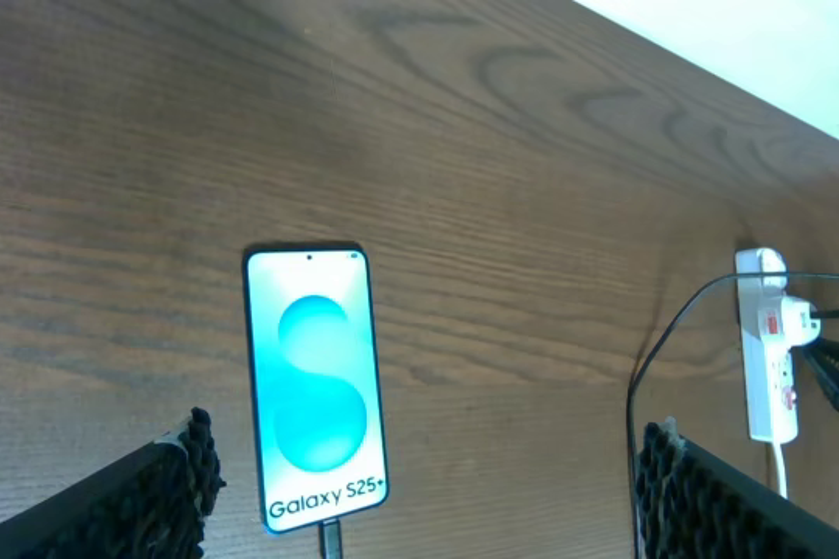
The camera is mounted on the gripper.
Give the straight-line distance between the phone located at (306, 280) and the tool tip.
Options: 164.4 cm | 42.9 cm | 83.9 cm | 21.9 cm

21.9 cm

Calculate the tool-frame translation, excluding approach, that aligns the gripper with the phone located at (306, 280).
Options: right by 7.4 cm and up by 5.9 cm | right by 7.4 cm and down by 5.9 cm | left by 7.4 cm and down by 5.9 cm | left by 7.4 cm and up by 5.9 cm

left by 7.4 cm and down by 5.9 cm

